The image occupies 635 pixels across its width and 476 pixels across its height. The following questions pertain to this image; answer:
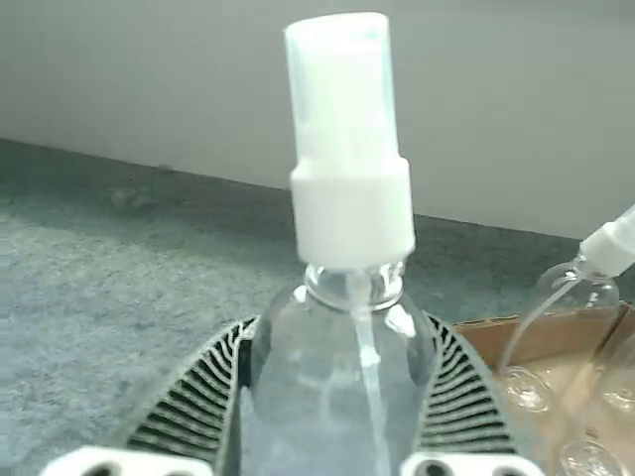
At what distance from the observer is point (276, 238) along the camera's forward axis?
40.9 cm

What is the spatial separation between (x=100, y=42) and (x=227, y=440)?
48.2 cm

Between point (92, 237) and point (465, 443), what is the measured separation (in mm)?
380

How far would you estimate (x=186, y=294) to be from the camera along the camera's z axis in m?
0.34

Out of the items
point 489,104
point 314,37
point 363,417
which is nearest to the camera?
point 314,37

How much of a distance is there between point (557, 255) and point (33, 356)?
43.3 cm

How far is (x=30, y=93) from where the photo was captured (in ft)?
1.61

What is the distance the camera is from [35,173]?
466mm

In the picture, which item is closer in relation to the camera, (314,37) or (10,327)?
(314,37)

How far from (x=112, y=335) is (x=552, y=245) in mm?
398

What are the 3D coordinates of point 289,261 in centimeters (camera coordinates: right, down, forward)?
(-3.4, 2.0, 38.2)

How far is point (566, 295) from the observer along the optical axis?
0.795ft

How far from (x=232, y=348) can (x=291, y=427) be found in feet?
0.07

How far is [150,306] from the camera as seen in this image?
0.32 meters

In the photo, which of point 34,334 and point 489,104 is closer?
point 34,334

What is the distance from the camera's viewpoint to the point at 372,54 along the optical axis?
72 millimetres

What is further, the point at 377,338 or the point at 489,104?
the point at 489,104

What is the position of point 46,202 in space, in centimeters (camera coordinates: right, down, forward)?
(-26.5, -3.3, 42.1)

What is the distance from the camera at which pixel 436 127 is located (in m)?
0.43

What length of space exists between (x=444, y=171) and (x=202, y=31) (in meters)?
0.27

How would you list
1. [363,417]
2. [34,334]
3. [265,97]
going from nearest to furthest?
[363,417] → [34,334] → [265,97]

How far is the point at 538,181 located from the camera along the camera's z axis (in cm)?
43.6

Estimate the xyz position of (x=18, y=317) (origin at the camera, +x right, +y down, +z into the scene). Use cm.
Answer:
(-20.8, 5.3, 29.9)
